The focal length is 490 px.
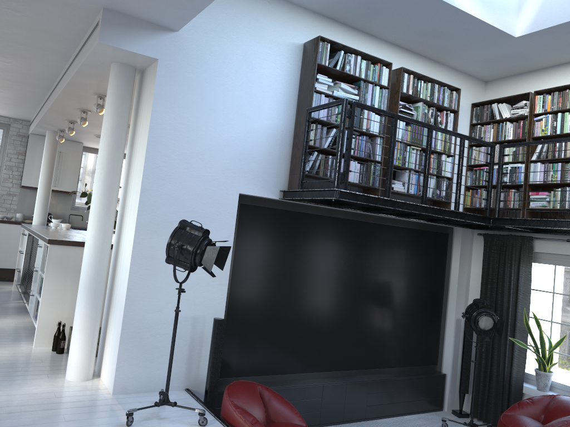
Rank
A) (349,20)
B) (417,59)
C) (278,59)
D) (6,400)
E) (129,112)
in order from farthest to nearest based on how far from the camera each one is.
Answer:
1. (417,59)
2. (349,20)
3. (278,59)
4. (129,112)
5. (6,400)

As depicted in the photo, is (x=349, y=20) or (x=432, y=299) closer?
(x=349, y=20)

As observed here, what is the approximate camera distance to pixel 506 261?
20.5ft

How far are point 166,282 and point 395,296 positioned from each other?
9.88 feet

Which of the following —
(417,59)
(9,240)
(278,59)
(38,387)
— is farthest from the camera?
(9,240)

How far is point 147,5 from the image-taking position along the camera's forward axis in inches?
162

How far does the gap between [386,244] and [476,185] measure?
1.55m

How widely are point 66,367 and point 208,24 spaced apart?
11.9 feet

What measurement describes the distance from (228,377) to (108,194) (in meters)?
2.17

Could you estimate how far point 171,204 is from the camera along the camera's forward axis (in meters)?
4.55

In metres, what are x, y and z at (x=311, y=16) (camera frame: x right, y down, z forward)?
(0.30, -1.94, 5.41)

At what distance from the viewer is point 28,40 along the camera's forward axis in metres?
5.32

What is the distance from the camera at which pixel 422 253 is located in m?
6.44

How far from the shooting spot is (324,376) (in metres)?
5.59

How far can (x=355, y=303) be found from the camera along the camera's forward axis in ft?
19.2

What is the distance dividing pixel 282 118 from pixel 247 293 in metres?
1.87

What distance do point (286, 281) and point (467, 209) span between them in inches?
114

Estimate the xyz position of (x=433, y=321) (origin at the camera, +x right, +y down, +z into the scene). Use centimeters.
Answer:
(196, 169, 653)

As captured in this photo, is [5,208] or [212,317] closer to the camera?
[212,317]

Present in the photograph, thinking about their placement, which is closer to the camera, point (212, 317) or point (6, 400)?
point (6, 400)

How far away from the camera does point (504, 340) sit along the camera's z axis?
6064mm

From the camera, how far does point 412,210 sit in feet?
16.1

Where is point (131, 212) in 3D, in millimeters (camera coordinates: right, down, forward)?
(-1415, 170, 4552)
